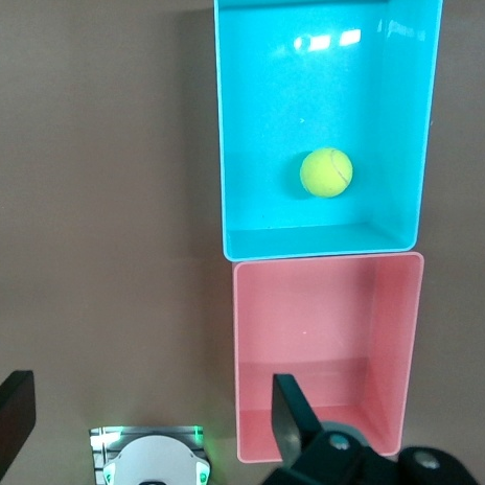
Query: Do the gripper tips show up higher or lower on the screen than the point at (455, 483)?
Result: higher
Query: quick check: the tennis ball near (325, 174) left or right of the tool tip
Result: right
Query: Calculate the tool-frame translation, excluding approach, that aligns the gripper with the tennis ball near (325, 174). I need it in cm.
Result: 19.5 to the right, then 9.7 up
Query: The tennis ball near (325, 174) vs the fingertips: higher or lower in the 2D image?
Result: higher
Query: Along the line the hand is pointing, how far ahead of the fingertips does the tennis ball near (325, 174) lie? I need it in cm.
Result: 36.2
